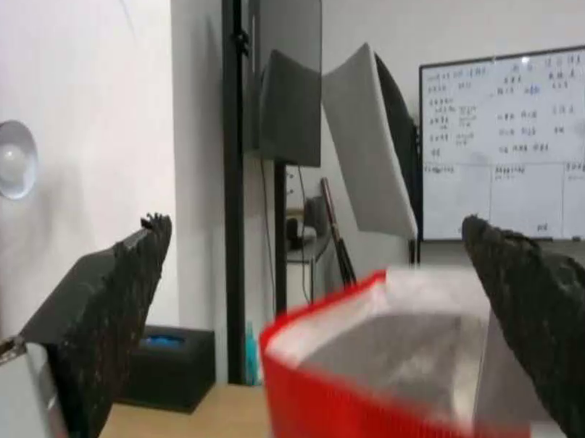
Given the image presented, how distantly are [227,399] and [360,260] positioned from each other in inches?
89.57

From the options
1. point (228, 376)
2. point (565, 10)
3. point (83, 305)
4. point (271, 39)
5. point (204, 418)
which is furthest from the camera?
point (565, 10)

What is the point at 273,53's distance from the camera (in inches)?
31.37

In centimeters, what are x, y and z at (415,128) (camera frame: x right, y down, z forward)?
(66.9, -37.0, 192.2)

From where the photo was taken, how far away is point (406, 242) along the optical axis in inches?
110.68

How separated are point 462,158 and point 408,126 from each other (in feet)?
3.068

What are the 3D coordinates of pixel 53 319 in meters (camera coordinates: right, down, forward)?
(-0.051, 0.016, 0.073)

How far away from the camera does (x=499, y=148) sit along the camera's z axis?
2488 mm

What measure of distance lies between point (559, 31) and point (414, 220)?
1.719 m

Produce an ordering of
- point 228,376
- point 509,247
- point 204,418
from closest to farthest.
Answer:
point 509,247 → point 204,418 → point 228,376

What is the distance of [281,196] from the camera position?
1.412 meters

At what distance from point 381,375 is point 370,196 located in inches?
62.78

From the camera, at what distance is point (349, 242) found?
293.1 centimetres

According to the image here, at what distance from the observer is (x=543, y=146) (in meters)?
2.434

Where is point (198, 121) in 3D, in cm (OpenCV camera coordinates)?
(-24.6, -19.1, 92.0)

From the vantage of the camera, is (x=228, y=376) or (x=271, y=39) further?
(x=228, y=376)

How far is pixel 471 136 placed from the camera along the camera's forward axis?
2512mm

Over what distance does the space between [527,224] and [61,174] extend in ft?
9.118

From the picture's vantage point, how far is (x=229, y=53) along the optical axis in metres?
0.907

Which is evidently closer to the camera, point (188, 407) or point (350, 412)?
point (350, 412)

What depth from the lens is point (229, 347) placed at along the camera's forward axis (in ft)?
3.134

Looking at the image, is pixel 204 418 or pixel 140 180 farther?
pixel 140 180

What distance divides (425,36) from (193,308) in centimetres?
238.2
